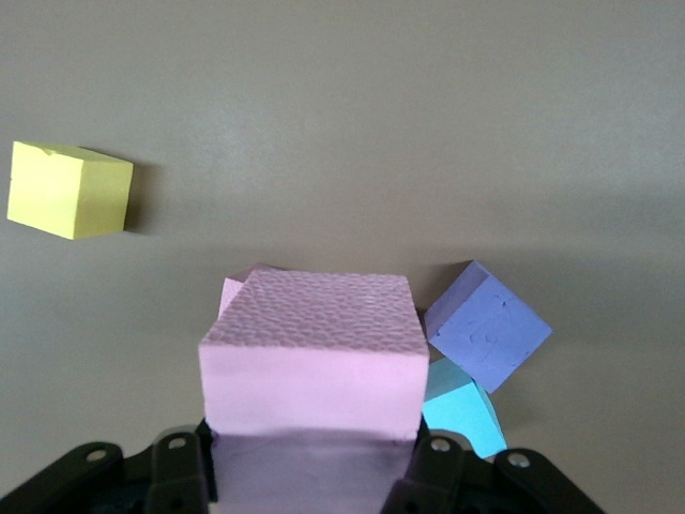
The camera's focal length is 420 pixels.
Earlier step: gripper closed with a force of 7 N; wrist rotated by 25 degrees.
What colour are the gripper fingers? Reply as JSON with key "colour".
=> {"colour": "black"}
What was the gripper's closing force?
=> 7 N
camera to the purple block at pixel (487, 327) distance pls
Give it in centimetres.
=> 28.0 centimetres.
Tell me the distance between the camera and the light blue block at pixel (462, 419). Give it in centimetres.
=> 29.8 centimetres.
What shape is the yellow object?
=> The yellow object is a cube.
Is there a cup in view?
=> No, there is no cup in view.
